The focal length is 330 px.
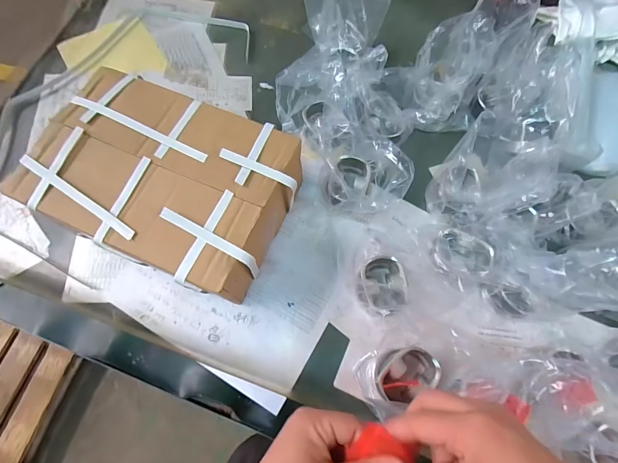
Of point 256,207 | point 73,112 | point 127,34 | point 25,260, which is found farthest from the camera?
point 127,34

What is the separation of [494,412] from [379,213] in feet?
1.097

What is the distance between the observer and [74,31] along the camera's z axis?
61.9 centimetres

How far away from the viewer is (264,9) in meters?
0.653

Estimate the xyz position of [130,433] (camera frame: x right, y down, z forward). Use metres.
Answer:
(-0.587, 0.665, 1.098)

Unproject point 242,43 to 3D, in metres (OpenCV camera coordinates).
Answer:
(-0.124, -0.352, 0.623)

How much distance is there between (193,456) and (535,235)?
1201mm

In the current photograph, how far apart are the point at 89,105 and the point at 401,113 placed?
1.414 feet

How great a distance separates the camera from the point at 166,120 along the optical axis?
1.438 feet

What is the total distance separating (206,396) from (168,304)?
0.441 feet

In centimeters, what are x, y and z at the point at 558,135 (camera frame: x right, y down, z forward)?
(34.0, -13.2, 45.5)

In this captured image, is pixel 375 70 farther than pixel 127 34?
No

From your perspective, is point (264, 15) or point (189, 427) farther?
point (189, 427)

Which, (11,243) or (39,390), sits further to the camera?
(39,390)

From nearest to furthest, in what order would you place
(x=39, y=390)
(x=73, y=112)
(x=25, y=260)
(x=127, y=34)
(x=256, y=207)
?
1. (x=256, y=207)
2. (x=73, y=112)
3. (x=25, y=260)
4. (x=127, y=34)
5. (x=39, y=390)

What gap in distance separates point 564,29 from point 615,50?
94 mm

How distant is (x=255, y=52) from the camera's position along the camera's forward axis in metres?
0.615

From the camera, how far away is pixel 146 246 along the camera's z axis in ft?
1.257

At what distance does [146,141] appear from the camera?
1.395 ft

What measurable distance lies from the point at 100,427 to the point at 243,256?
1137 millimetres

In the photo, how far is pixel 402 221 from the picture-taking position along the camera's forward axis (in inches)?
20.00

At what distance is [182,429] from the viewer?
109.6 cm

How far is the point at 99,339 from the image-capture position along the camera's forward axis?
17.73 inches
